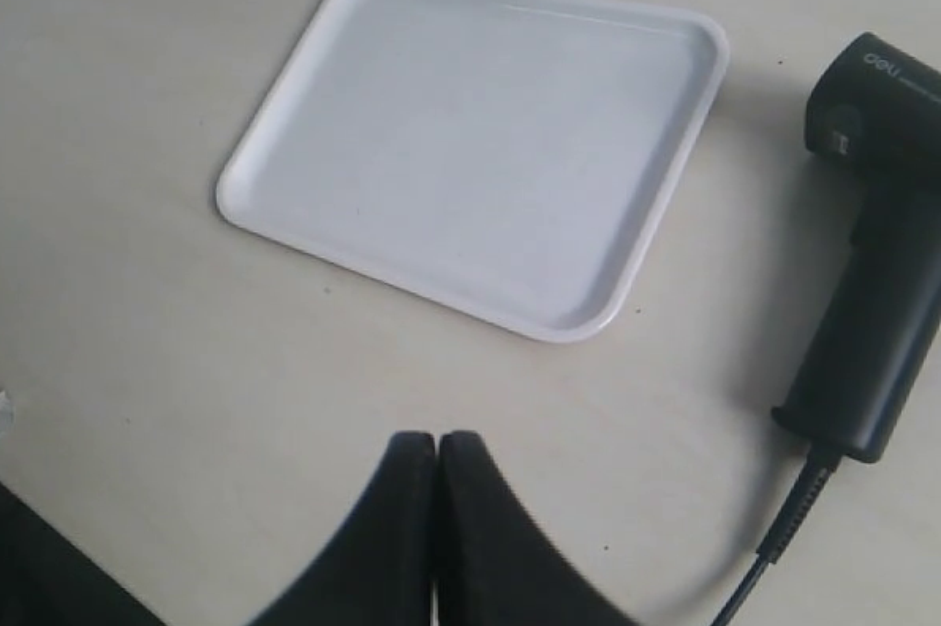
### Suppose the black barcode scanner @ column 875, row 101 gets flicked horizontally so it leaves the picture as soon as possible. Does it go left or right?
right

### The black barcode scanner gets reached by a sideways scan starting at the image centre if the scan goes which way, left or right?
right

